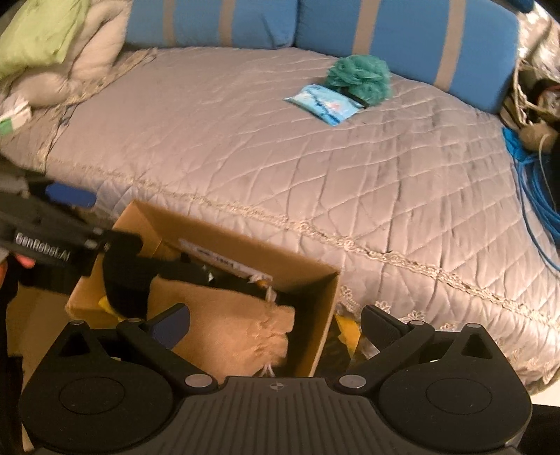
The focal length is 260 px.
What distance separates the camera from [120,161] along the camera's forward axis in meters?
0.35

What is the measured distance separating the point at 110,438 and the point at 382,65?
522 mm

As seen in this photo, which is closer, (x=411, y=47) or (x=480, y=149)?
(x=480, y=149)

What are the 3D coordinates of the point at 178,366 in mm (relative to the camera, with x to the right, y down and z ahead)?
(-29, 36, 67)

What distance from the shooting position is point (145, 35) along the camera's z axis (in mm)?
559

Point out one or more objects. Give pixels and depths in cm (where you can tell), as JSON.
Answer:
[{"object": "quilted cover", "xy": [244, 139], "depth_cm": 34.9}, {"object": "cardboard box", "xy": [322, 315], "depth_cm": 20.6}, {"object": "green mesh bath sponge", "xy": [360, 75]}]

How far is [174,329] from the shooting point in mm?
111

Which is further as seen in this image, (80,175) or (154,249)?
(80,175)

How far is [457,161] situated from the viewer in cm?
33.0

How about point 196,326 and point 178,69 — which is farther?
point 178,69

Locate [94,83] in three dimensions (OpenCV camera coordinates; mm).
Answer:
(-516, -449, 502)

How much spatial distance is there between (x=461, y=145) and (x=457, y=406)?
46.7 cm

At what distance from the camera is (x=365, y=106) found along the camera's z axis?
0.36 metres

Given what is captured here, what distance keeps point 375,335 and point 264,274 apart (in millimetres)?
162

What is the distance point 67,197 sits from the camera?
177 millimetres

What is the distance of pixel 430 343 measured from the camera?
0.08 metres

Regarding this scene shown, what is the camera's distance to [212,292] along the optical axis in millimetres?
207

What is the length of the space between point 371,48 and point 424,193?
1.431 ft
